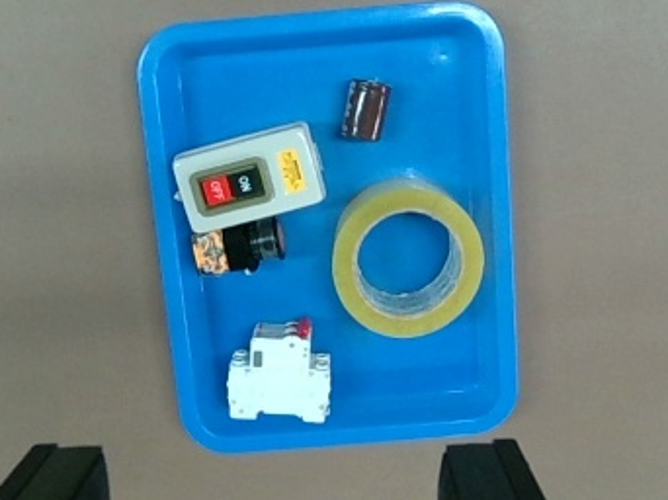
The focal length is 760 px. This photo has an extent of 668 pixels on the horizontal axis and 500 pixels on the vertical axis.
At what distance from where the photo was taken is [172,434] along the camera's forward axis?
2.075ft

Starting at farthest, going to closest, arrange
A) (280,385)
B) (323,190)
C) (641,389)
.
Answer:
(641,389), (280,385), (323,190)

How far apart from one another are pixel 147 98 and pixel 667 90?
0.388m

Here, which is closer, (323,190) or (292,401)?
(323,190)

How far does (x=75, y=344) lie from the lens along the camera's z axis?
61.2 cm

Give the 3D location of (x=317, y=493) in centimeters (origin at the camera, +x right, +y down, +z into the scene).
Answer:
(-1.4, 20.3, 64.8)

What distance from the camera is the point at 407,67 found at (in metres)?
0.560

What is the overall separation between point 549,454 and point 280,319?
25.2cm

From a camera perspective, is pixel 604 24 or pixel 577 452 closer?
pixel 604 24

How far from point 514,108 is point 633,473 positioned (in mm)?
324

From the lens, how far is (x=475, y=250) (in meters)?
0.547

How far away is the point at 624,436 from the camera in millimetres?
638

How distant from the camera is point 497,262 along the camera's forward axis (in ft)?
1.875

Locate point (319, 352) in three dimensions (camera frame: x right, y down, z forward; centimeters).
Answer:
(-1.2, 8.1, 61.4)

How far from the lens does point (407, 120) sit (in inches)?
22.45

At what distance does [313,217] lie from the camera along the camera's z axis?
0.588 metres

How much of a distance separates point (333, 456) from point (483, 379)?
0.140 meters

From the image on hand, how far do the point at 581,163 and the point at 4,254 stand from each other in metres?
0.455

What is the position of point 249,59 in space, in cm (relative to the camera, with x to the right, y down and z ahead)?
(-6.4, -14.3, 55.7)

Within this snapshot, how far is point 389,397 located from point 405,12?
0.302 m

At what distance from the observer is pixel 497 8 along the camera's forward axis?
55.1 centimetres

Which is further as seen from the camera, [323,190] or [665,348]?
[665,348]

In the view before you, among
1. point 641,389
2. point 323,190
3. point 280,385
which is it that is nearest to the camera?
point 323,190
